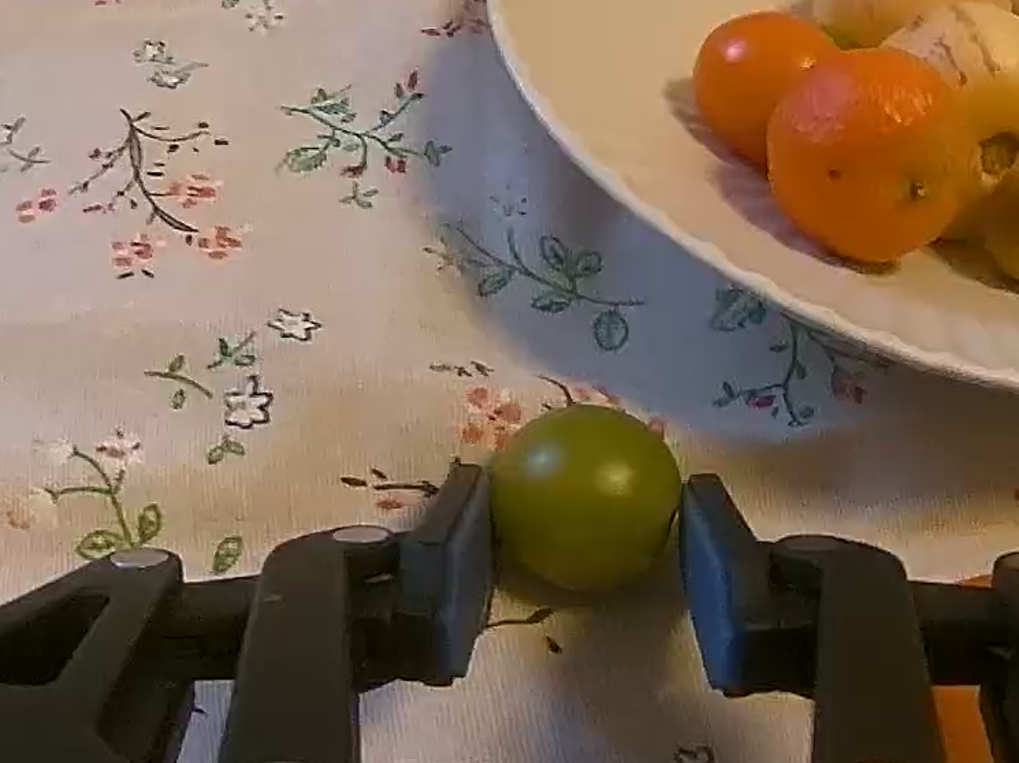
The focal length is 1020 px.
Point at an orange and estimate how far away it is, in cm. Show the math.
Pixel: (861, 148)
Edges: (865, 49), (865, 261)
Size in pixels = 261 − 49 = 212 px
Actual size ≈ 3.7 cm
Depth = focal length × actual size / size in pixels = 1020 × 3.7 / 212 = 17.8 cm
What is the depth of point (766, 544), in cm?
11.4
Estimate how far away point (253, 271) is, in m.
0.194
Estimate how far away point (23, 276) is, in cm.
18.5
